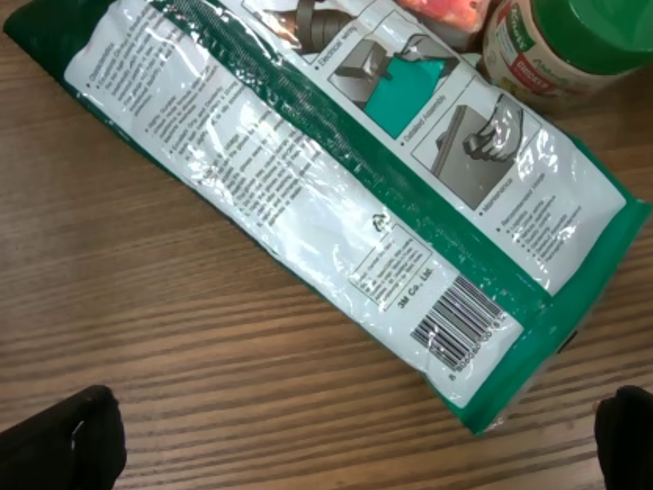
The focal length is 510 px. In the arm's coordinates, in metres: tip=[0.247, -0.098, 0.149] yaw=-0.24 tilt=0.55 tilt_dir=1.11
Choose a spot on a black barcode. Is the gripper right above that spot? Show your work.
Black barcode: pixel (454, 327)
Spot straight below the gripper: (322, 324)
Gap right in the picture: about 0.058 m
Gap up in the picture: about 0.002 m
Picture right, in the arm's axes = (cos(yaw), sin(yaw)) = (cos(-0.24), sin(-0.24)) = (0.971, -0.238)
Picture up, in the arm's axes = (-sin(yaw), cos(yaw)) = (0.238, 0.971)
Move = gap right * picture right + gap up * picture up = 0.058 * (0.971, -0.238) + 0.002 * (0.238, 0.971) = (0.057, -0.012) m
Target = tip + move = (0.247, -0.098) + (0.057, -0.012) = (0.304, -0.110) m
Distance to move = sqrt(0.057^2 + (-0.012)^2) = 0.058 m
Lined up (within 0.02 m)? 0.058 >= 0.02, so no
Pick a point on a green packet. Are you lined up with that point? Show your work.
Green packet: pixel (445, 215)
Spot straight below the gripper: (322, 324)
Gap right in the picture: about 0.051 m
Gap up in the picture: about 0.052 m
Picture right, in the arm's axes = (cos(yaw), sin(yaw)) = (cos(-0.24), sin(-0.24)) = (0.971, -0.238)
Picture up, in the arm's axes = (-sin(yaw), cos(yaw)) = (0.238, 0.971)
Move = gap right * picture right + gap up * picture up = 0.051 * (0.971, -0.238) + 0.052 * (0.238, 0.971) = (0.062, 0.038) m
Target = tip + move = (0.247, -0.098) + (0.062, 0.038) = (0.309, -0.060) m
Distance to move = sqrt(0.062^2 + 0.038^2) = 0.073 m
Lined up (within 0.02 m)? 0.073 >= 0.02, so no
